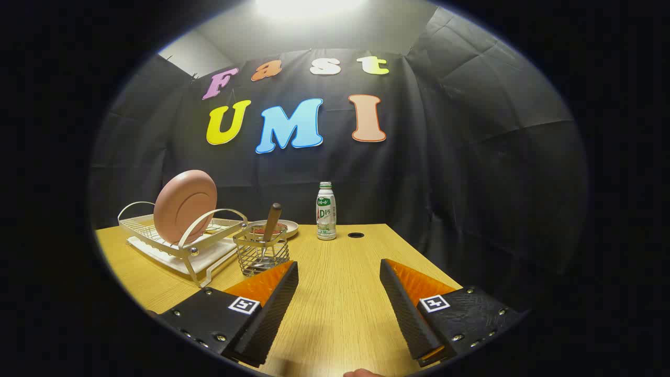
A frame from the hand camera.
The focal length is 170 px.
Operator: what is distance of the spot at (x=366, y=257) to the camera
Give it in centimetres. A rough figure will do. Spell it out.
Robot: thirty-five centimetres
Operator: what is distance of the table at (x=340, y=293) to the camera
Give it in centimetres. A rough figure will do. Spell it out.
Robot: twenty-one centimetres
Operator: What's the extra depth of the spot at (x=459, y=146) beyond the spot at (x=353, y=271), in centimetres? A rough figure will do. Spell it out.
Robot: twenty-six centimetres
